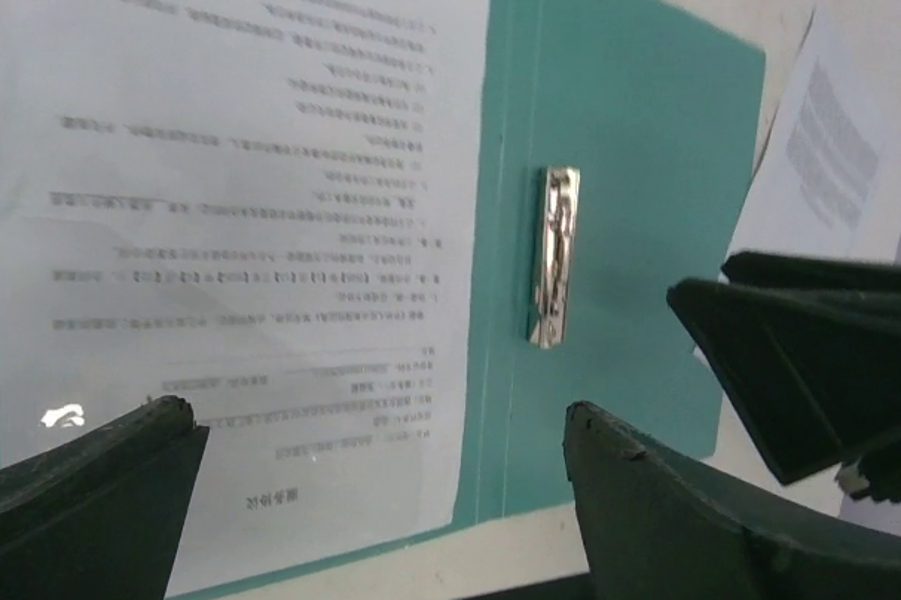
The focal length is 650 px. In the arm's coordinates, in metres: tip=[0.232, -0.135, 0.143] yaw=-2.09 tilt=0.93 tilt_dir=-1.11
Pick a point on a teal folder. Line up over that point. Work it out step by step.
Teal folder: pixel (623, 86)
Spot straight below the gripper: (189, 338)
Error right in the image ≈ 0.261 m
Error up in the image ≈ 0.130 m
Image right, in the arm's axes = (cos(yaw), sin(yaw)) = (cos(-2.09), sin(-2.09)) = (-0.496, -0.868)
Image up, in the arm's axes = (-sin(yaw), cos(yaw)) = (0.868, -0.496)
Move = error right × image right + error up × image up = 0.261 × (-0.496, -0.868) + 0.130 × (0.868, -0.496) = (-0.017, -0.291) m
New position = tip + move = (0.232, -0.135) + (-0.017, -0.291) = (0.215, -0.426) m
Length of the move = √((-0.017)² + (-0.291)²) = 0.291 m
Lined up before the move (within 0.02 m)? 0.291 ≥ 0.02, so no
